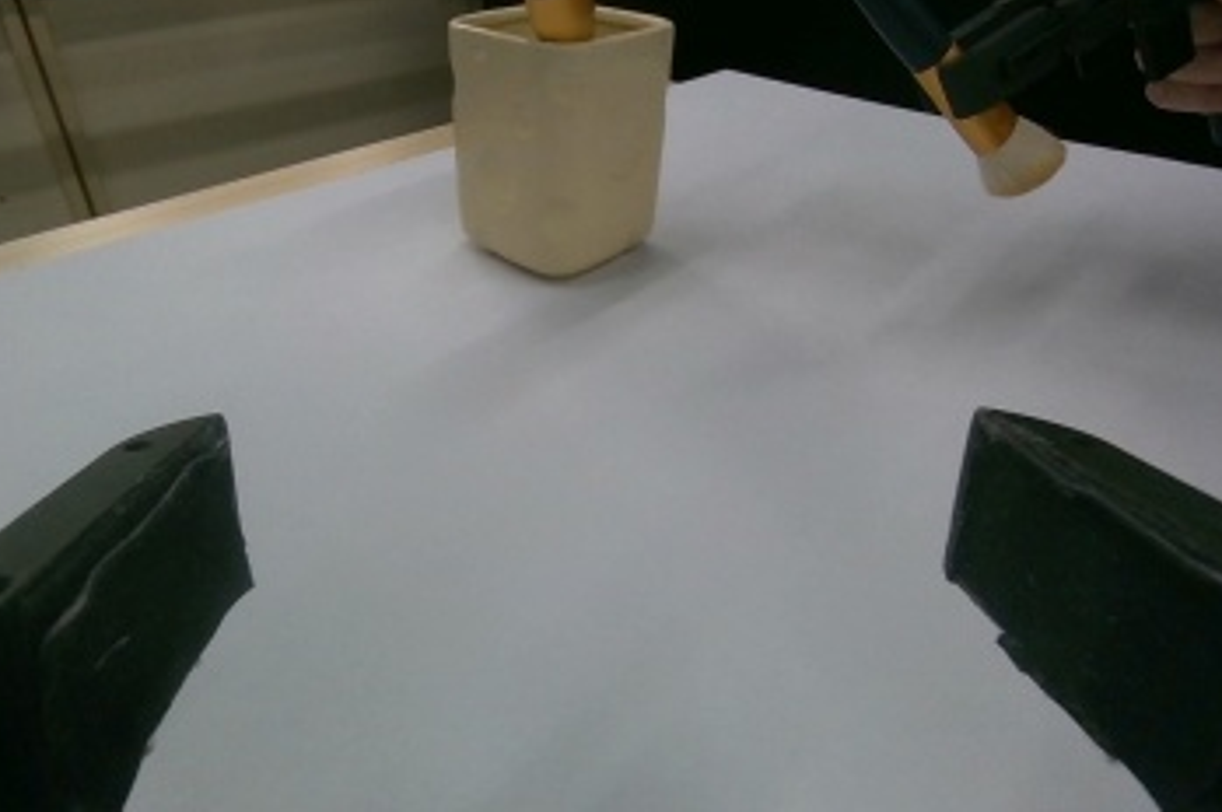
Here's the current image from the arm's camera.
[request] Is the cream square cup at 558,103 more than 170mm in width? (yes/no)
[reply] no
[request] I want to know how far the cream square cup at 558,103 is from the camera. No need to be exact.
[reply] 31cm, roughly.
